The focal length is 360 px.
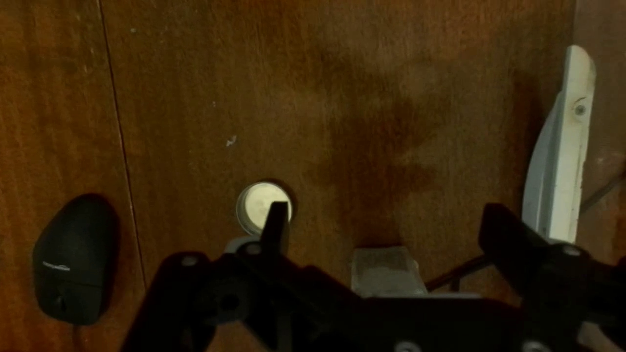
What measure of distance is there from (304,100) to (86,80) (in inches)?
6.92

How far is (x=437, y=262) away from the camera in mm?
273

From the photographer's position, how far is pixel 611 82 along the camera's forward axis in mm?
247

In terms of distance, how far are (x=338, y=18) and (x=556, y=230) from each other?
203mm

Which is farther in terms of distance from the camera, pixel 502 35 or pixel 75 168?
pixel 75 168

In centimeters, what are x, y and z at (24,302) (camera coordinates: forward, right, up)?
(31.8, -25.7, -11.1)

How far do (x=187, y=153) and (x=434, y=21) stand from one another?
0.21 metres

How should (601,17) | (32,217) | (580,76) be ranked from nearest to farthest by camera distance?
(580,76)
(601,17)
(32,217)

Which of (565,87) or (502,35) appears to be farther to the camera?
(502,35)

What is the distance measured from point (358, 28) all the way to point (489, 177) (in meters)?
0.14

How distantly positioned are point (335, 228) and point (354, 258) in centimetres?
2.9

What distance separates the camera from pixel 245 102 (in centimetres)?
27.4

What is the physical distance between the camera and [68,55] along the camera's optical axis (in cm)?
28.5

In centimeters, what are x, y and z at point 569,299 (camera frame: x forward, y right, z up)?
(8.7, 6.1, -2.9)

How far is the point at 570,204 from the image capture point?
0.22m

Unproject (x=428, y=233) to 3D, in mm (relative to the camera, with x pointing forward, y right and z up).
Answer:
(272, 86, -42)

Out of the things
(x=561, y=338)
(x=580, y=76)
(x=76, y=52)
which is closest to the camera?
(x=561, y=338)

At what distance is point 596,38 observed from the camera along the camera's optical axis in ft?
0.80

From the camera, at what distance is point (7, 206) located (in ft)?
1.01

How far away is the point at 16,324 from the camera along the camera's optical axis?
1.054 ft

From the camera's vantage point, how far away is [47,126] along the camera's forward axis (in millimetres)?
294

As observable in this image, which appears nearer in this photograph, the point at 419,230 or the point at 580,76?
the point at 580,76

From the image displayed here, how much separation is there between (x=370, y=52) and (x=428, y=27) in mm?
43
